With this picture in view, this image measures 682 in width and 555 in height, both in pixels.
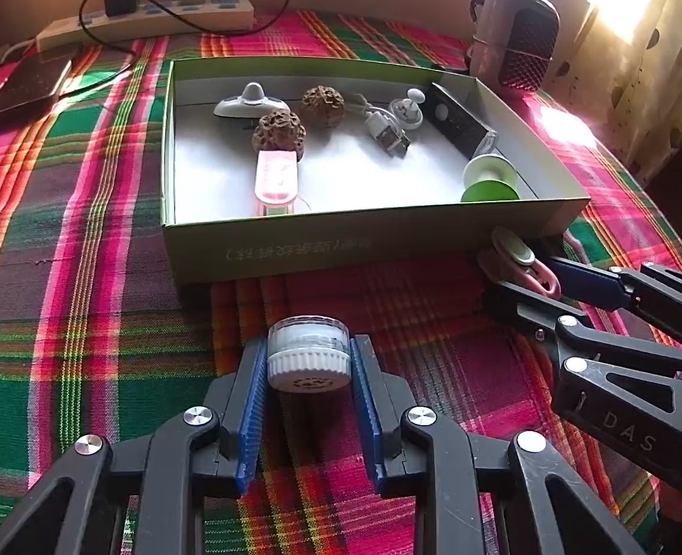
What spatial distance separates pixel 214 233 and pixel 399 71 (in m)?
0.204

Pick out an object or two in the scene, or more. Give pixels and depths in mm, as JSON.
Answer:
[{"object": "plaid cloth", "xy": [11, 325], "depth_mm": 104}, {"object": "small white jar", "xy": [308, 354], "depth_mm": 106}]

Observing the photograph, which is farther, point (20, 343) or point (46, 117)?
point (46, 117)

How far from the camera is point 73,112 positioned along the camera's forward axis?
0.615 ft

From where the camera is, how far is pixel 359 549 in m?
0.095

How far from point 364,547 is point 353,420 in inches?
1.84

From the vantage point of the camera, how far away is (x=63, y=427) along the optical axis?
0.303ft

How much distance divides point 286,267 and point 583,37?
0.831 meters

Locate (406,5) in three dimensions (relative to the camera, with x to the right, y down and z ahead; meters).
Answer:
(0.114, -0.420, 0.450)

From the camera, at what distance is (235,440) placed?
0.073m

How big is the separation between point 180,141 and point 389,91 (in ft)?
0.522

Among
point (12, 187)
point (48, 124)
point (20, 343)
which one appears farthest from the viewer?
point (48, 124)

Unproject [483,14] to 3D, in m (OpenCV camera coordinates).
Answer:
(0.156, -0.265, 0.284)

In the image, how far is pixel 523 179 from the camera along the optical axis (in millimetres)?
243

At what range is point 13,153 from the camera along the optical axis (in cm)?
15.4

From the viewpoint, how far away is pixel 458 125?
23.5cm

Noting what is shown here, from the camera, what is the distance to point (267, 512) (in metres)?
0.098
